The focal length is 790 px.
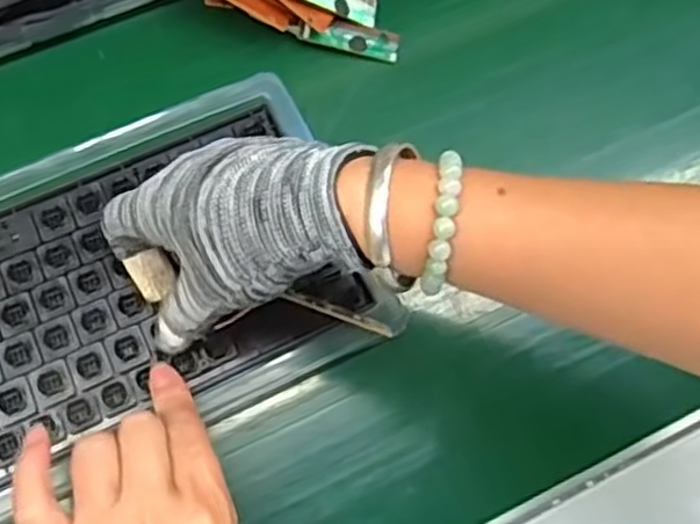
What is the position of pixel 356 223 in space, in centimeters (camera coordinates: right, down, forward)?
(0.2, -1.5, 29.2)

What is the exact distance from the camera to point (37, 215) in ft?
1.265

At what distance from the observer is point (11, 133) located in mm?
621

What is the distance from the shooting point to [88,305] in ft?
1.239

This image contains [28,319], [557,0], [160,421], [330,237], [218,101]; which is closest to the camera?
[330,237]

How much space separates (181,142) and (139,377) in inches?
4.92

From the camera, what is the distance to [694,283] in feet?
0.880

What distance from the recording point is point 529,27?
0.513 metres

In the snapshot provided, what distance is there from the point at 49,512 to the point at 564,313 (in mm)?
203

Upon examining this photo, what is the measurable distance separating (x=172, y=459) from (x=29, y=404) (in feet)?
0.285

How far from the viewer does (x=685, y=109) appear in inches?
18.73

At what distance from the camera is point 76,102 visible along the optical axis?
62.9 cm

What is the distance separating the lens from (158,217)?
0.327m

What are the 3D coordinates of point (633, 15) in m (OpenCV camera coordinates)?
(0.171, -0.152, 0.491)

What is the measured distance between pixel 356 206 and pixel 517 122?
0.669 ft

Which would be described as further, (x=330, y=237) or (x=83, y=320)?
(x=83, y=320)

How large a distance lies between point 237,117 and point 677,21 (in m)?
0.273

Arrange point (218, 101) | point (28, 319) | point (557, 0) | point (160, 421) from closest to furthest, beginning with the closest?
point (160, 421) < point (28, 319) < point (218, 101) < point (557, 0)

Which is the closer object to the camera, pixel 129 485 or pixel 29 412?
pixel 129 485

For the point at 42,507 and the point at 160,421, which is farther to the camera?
the point at 160,421

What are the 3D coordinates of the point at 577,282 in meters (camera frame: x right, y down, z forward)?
(0.075, 0.005, 0.284)

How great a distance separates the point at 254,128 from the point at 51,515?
0.213 m

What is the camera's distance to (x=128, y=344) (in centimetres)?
37.5
